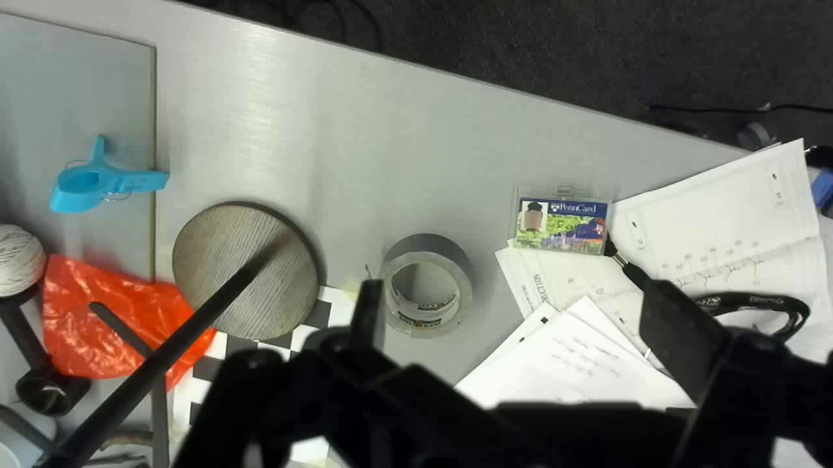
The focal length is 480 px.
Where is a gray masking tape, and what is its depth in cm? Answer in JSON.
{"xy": [426, 320], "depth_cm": 53.2}
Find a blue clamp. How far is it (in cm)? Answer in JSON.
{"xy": [88, 184], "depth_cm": 45.2}
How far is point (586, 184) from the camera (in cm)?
49.1
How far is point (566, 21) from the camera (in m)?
1.187
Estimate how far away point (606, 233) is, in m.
0.495
